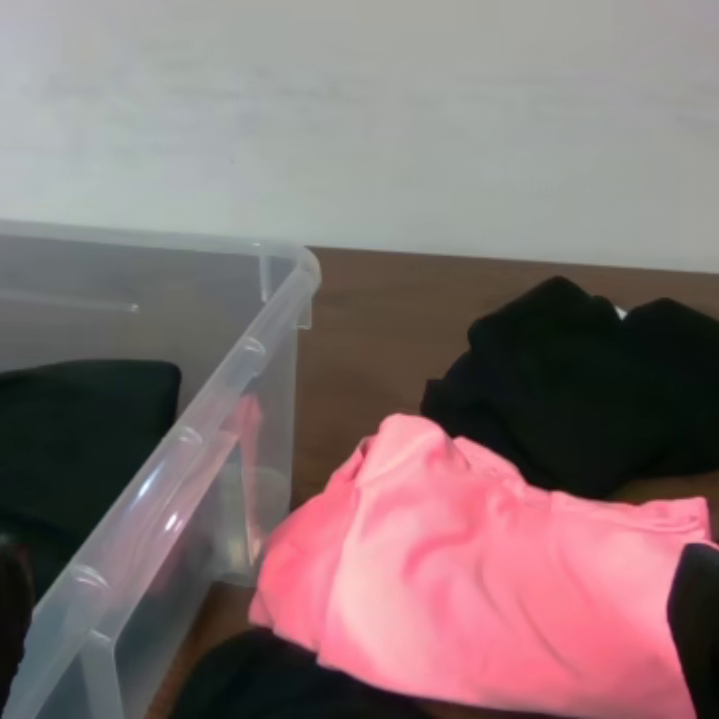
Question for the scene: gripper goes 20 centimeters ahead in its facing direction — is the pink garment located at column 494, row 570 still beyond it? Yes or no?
No
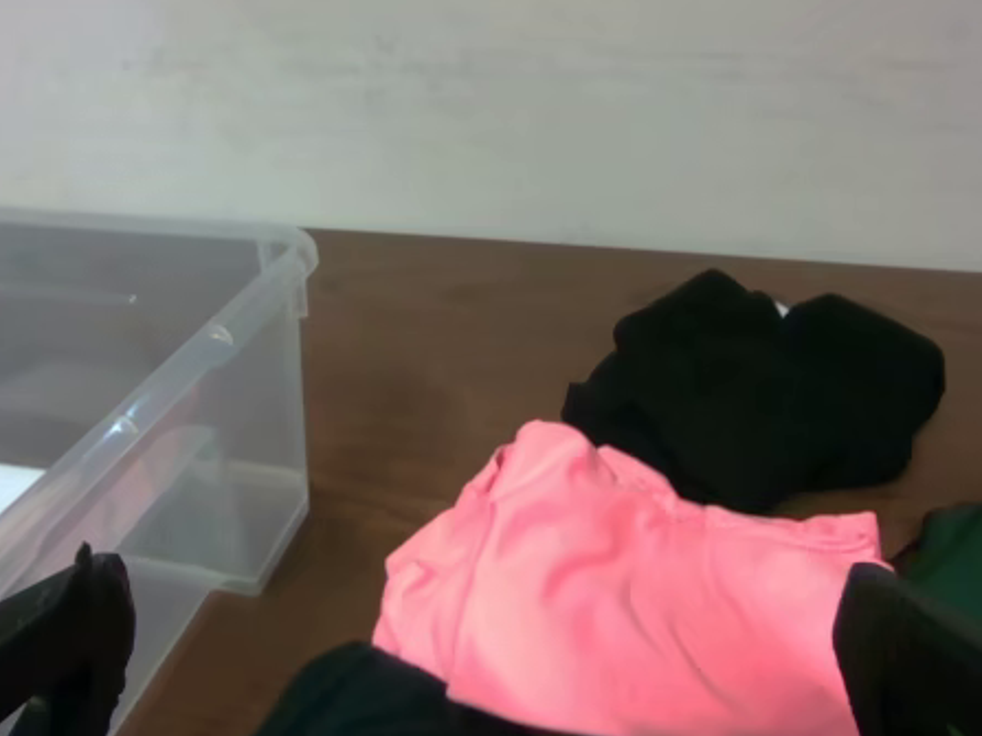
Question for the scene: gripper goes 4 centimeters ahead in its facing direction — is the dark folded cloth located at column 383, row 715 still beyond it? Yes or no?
Yes
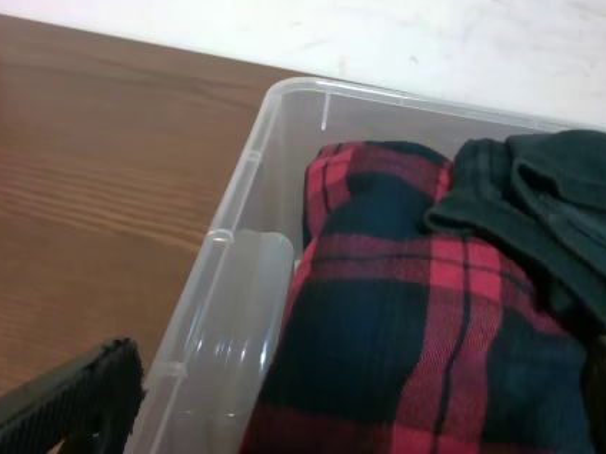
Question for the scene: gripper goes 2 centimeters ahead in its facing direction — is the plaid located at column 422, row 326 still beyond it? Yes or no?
Yes
